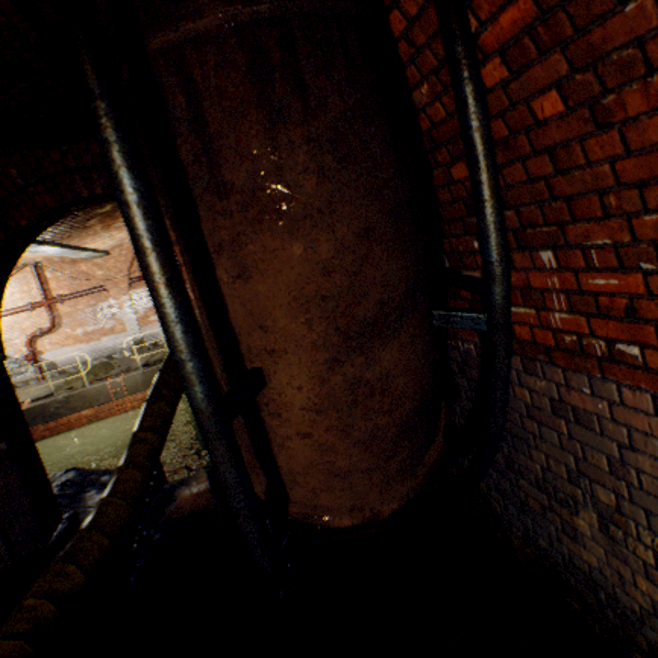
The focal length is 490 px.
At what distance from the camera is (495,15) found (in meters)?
1.42

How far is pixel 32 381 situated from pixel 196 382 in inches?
824

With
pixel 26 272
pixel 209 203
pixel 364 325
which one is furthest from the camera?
pixel 26 272

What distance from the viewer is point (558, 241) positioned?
178 cm

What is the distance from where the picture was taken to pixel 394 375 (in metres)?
1.81

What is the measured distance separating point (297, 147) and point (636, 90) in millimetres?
962

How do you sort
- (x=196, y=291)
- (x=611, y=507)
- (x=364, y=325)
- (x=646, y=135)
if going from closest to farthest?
(x=646, y=135)
(x=364, y=325)
(x=196, y=291)
(x=611, y=507)

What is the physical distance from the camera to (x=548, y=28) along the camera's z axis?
130 centimetres

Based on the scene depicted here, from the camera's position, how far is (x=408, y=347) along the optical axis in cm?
180

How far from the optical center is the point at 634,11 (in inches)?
42.1

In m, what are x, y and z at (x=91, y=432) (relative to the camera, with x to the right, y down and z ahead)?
(-8.14, 3.53, 18.12)

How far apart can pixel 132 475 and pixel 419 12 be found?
19.6ft

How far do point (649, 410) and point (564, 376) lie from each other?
440mm

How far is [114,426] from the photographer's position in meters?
18.3

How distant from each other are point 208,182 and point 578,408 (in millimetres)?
1774

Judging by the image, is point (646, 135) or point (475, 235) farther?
point (475, 235)

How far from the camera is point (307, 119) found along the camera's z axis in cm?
144

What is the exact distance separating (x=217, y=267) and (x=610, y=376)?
1526mm

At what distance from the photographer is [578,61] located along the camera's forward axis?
129 cm

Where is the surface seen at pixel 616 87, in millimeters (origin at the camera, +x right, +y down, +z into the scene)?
(804, -677, 1240)

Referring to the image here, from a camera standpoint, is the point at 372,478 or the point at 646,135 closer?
the point at 646,135

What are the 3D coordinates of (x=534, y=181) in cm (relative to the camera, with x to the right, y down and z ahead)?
(79, -57, 175)

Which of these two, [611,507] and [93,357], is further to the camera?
[93,357]
